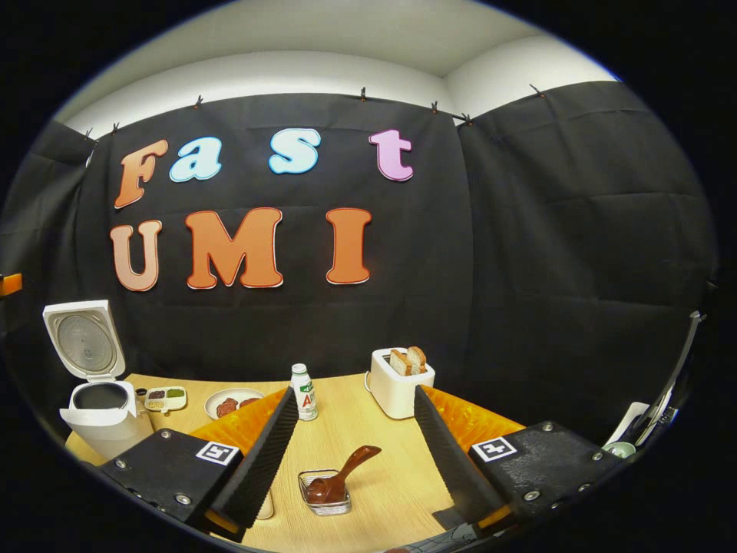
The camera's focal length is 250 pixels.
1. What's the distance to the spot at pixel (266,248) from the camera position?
0.810 metres
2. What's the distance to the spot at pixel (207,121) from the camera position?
0.668 metres
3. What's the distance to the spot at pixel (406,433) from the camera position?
0.487 metres
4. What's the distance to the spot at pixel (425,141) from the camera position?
0.973 metres
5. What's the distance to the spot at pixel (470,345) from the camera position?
1.048 metres
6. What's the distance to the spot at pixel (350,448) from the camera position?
0.434 metres
